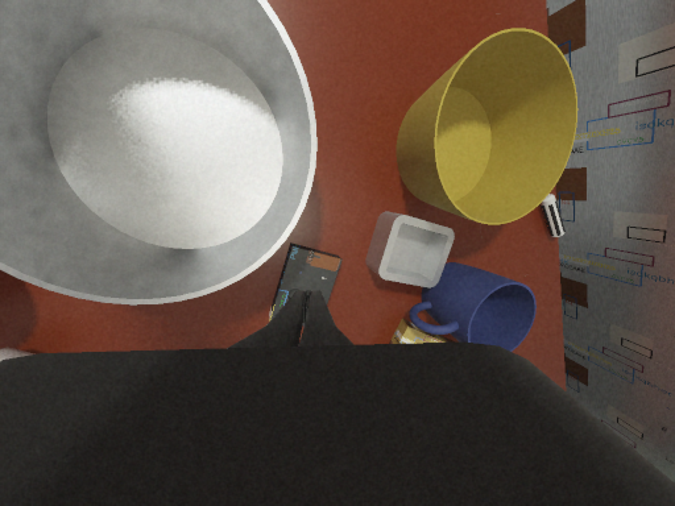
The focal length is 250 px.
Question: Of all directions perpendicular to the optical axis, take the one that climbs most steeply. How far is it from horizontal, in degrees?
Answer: 22

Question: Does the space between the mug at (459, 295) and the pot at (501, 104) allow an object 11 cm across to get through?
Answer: No

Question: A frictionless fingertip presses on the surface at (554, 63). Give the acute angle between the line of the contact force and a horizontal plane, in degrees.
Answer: 6

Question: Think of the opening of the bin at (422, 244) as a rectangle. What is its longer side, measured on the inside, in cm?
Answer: 6

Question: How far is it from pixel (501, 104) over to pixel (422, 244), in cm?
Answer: 18

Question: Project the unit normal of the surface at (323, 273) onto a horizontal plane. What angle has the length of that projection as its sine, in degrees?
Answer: 0

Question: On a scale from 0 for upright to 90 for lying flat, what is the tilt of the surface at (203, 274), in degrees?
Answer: 4

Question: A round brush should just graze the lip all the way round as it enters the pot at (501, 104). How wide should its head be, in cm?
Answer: 15

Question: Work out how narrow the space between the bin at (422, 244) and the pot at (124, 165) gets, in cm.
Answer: 10

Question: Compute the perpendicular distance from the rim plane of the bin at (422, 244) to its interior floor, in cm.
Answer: 3

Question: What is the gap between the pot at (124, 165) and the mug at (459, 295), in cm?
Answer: 18

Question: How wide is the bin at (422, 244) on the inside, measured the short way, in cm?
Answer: 6

